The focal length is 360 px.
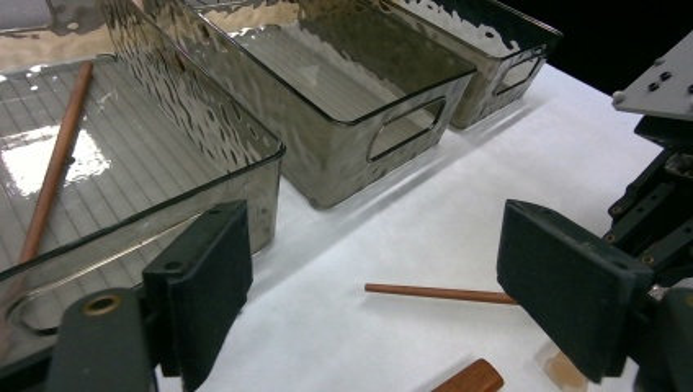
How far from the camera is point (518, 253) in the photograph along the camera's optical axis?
0.09 metres

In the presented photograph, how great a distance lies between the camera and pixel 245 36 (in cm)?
39.5

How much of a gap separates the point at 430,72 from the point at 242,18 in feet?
0.74

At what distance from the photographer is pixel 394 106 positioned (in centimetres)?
21.8

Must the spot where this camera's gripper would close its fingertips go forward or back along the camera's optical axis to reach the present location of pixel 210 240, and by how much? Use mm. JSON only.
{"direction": "back", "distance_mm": 38}

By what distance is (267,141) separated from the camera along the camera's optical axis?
0.18 metres

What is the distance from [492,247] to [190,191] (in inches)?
8.16

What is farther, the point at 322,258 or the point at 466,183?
the point at 466,183

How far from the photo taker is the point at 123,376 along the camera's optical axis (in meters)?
0.05

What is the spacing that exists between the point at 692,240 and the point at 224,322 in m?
0.22

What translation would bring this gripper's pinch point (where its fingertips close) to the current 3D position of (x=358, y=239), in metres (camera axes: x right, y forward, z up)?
(-0.001, 0.125, -0.021)

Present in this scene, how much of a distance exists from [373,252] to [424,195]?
7.4 cm

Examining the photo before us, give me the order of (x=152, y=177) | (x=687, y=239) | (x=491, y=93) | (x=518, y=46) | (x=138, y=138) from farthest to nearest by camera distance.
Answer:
(x=518, y=46), (x=491, y=93), (x=138, y=138), (x=152, y=177), (x=687, y=239)

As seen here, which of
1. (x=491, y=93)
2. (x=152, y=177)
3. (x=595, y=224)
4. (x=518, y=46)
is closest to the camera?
(x=152, y=177)

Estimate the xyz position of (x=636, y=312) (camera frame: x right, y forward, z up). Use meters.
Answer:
(0.052, 0.063, -0.021)

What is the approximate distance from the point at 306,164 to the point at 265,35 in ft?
0.82

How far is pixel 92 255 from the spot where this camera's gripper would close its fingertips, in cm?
10.3

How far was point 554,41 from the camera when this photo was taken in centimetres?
36.4

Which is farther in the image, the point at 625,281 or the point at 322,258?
the point at 322,258

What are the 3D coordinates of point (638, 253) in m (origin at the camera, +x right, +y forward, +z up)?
(0.173, 0.208, -0.034)

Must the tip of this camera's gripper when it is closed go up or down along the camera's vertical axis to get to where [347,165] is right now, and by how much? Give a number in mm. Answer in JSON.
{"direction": "up", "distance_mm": 27}

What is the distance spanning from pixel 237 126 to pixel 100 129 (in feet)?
0.44

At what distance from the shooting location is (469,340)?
0.20 meters

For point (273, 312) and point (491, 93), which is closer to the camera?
point (273, 312)

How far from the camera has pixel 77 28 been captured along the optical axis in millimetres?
294

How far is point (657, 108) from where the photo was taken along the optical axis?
0.18 metres

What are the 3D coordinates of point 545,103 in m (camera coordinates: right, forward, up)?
(0.241, 0.427, 0.113)
